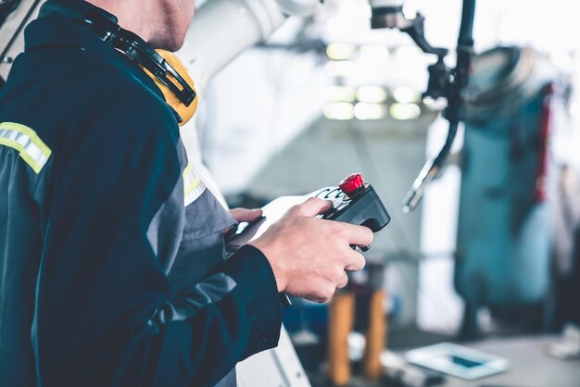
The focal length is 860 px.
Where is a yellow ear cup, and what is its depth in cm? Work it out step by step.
Location: (171, 95)
Endpoints: (164, 50), (187, 120)
Size in pixels = √((187 - 164)² + (120 - 50)²) = 74 px
True size ≈ 9.5 cm
Distance = focal length · true size / size in pixels = 860 · 9.5 / 74 = 110.4 cm
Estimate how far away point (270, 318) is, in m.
0.94
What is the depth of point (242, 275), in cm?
93.0
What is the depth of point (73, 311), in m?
0.84
